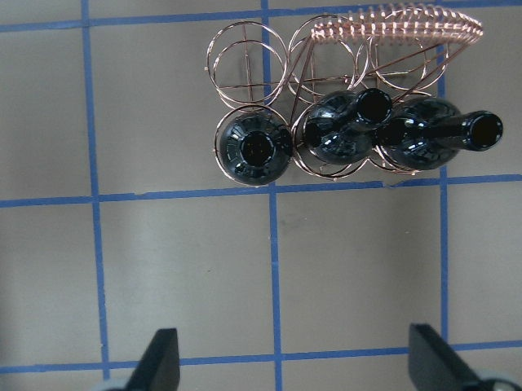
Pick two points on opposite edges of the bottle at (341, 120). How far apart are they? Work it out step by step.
Physical size ~ 6.6 cm
Endpoints: (314, 105), (372, 137)
Size in pixels = sqrt((372 - 314)**2 + (137 - 105)**2) = 66 px
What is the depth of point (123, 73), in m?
0.509
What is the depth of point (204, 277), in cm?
52.7
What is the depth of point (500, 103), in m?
0.516
